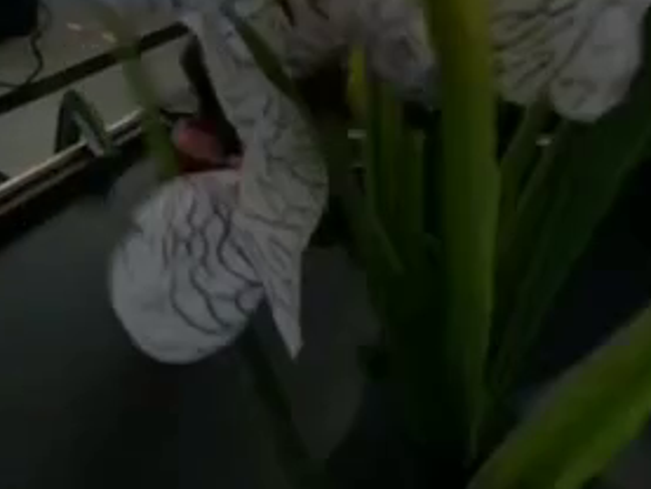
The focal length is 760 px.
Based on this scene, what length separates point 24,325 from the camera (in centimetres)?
48.7

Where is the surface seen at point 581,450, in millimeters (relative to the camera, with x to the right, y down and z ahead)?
(25, 20, 72)

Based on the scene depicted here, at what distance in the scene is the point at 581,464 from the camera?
0.233ft

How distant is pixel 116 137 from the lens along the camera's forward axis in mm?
658

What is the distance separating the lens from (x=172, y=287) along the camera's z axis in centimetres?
9.9

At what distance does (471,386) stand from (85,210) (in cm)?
54.7

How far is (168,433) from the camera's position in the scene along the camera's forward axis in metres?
0.452

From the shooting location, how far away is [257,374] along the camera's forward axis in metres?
0.508

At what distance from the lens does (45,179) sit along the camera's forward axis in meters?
0.591

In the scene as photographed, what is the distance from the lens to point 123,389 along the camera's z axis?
46.8 centimetres

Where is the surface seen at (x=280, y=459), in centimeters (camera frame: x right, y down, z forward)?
(-2.6, 13.1, 45.7)

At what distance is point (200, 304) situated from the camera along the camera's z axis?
0.099 meters

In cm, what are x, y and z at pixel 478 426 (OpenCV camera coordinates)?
(1.8, 2.1, 8.5)
